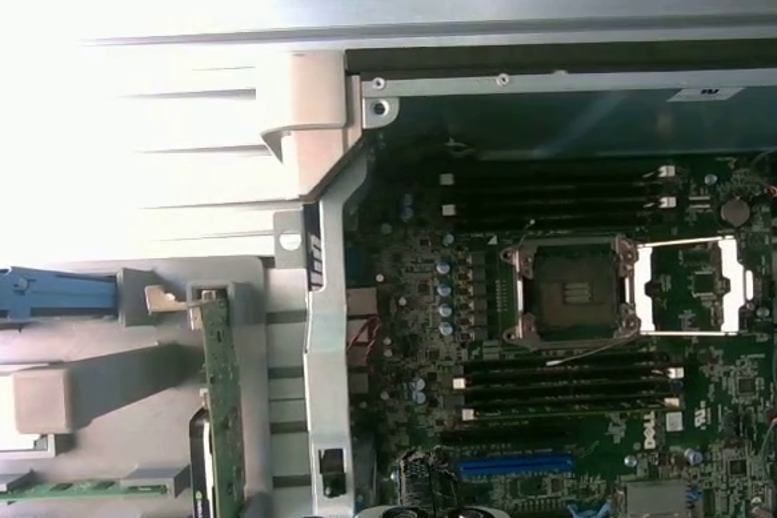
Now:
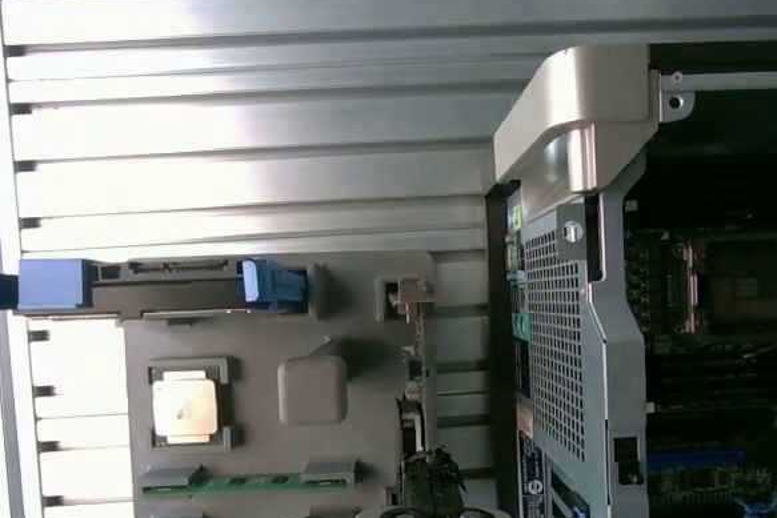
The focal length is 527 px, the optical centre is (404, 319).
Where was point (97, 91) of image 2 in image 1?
out of view
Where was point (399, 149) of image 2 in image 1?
[229, 154]
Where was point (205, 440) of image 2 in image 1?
[30, 446]
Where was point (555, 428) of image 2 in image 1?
hidden
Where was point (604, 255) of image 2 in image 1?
[324, 263]
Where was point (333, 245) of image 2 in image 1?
[165, 250]
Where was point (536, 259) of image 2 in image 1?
hidden
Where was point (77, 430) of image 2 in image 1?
out of view
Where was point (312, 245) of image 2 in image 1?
[143, 250]
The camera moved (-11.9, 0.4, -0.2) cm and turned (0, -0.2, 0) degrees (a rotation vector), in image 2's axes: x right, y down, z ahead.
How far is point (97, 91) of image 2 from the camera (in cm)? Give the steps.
Same point in image 1: out of view, so can't triangulate
Depth ≈ 36.8 cm
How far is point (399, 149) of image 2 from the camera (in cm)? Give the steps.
Same point in image 1: (229, 154)
Lens distortion: small
Without the rotation = (229, 154) rotated by (0, 0.2, 0) degrees = (231, 154)
Shift in x = 231 - 399 = -168 px
Pixels from centre = 231 - 404 = -173 px
Depth = (focal length · move right - pixels from centre · move ahead) / shift = (527 · (-11.9) - (-173) · (-0.2)) / (-168) = (-6271.3 - 34.6) / (-168) = -6305.9 / (-168) = 37.5 cm
